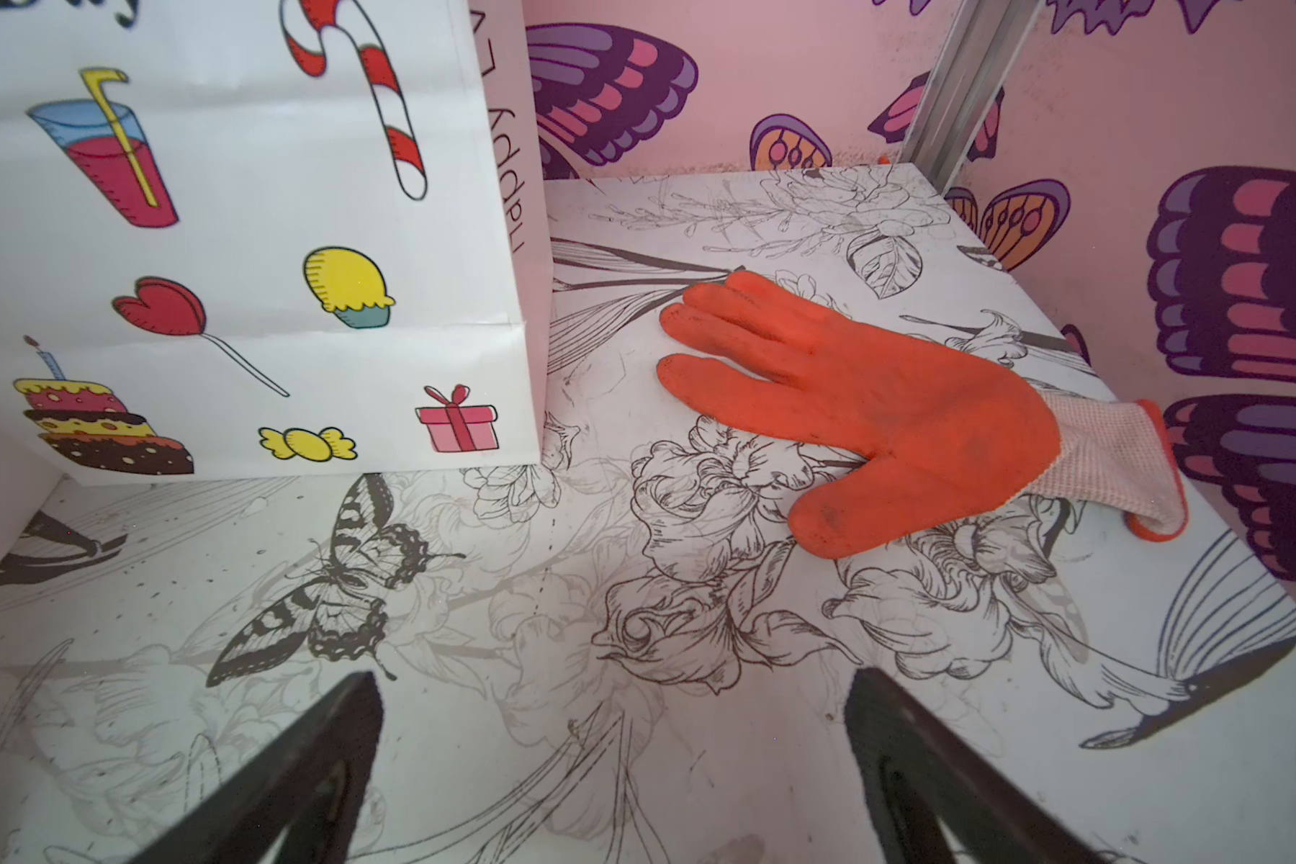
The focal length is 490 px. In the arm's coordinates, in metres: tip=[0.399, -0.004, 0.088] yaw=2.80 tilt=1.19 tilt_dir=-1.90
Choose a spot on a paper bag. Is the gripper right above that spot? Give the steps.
Paper bag: pixel (227, 187)
Going straight down, the gripper lands at: (619, 770)
Offset right in the picture ≈ -0.108 m
Offset up in the picture ≈ 0.109 m
Picture right, in the arm's axes = (cos(yaw), sin(yaw)) = (cos(2.80), sin(2.80)) = (-0.942, 0.335)
Picture up, in the arm's axes = (-sin(yaw), cos(yaw)) = (-0.335, -0.942)
Move = offset right * picture right + offset up * picture up = -0.108 * (-0.942, 0.335) + 0.109 * (-0.335, -0.942) = (0.065, -0.139) m
Goal = tip + move = (0.399, -0.004) + (0.065, -0.139) = (0.464, -0.143) m
Distance to move = sqrt(0.065^2 + (-0.139)^2) = 0.153 m
Lined up (within 0.02 m)? 0.153 >= 0.02, so no
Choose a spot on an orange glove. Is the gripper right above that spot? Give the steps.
Orange glove: pixel (951, 427)
Going straight down, the gripper lands at: (619, 770)
Offset right in the picture ≈ 0.147 m
Offset up in the picture ≈ 0.118 m
Picture right, in the arm's axes = (cos(yaw), sin(yaw)) = (cos(2.80), sin(2.80)) = (-0.942, 0.335)
Picture up, in the arm's axes = (-sin(yaw), cos(yaw)) = (-0.335, -0.942)
Move = offset right * picture right + offset up * picture up = 0.147 * (-0.942, 0.335) + 0.118 * (-0.335, -0.942) = (-0.178, -0.062) m
Goal = tip + move = (0.399, -0.004) + (-0.178, -0.062) = (0.221, -0.066) m
Distance to move = sqrt((-0.178)^2 + (-0.062)^2) = 0.188 m
Lined up (within 0.02 m)? 0.188 >= 0.02, so no
